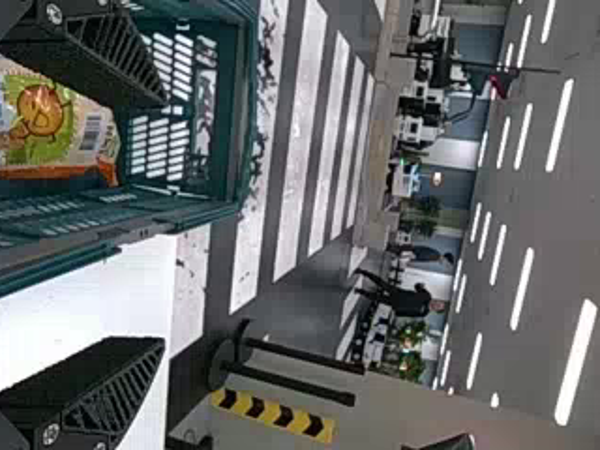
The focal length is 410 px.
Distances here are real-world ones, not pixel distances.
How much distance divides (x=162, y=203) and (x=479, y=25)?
572.51 inches

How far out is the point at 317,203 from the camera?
163.50 inches

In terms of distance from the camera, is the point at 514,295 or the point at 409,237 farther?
the point at 409,237

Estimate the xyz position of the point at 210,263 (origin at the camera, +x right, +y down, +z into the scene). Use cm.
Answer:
(-49.5, 21.5, 230.0)

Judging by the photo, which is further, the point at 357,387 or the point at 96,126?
the point at 357,387

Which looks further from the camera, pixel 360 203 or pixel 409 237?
pixel 409 237

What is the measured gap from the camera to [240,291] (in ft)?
9.045

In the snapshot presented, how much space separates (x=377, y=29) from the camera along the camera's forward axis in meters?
5.554

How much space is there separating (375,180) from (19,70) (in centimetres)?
708.5

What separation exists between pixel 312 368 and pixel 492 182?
9241mm

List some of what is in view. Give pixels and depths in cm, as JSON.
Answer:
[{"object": "teal plastic crate", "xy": [246, 92], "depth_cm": 41.2}, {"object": "orange-edged bag", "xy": [70, 141], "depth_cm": 33.0}]

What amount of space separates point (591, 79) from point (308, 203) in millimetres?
3789

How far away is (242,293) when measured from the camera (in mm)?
2805

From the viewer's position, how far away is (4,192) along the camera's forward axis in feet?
1.133

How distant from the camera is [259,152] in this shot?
2.628 m

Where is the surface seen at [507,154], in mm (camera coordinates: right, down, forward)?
(4784, -1627, 9146)

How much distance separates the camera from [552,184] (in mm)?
5464

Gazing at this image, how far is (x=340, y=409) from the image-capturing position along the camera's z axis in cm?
265.0
